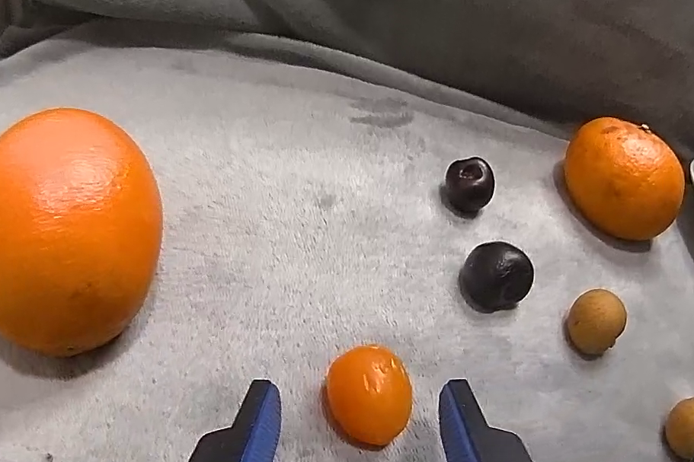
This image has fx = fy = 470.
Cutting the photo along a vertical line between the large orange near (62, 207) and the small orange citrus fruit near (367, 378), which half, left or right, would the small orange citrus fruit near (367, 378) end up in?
right
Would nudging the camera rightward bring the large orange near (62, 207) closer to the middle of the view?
no
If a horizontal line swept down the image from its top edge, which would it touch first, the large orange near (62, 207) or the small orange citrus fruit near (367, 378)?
the large orange
